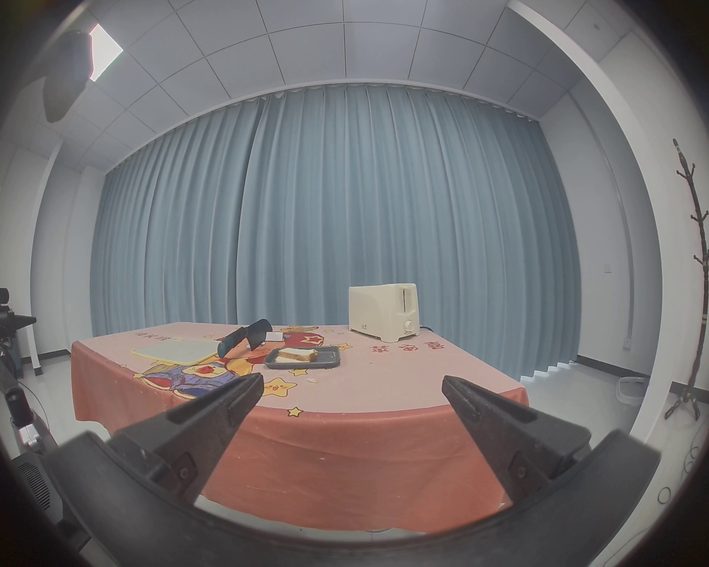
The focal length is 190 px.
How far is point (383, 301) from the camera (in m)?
0.517
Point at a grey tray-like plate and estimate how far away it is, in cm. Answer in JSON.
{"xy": [329, 359], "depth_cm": 38.4}
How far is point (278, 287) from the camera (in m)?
1.281
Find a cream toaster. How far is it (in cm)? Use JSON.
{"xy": [384, 311], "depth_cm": 51.4}
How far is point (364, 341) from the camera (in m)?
0.526
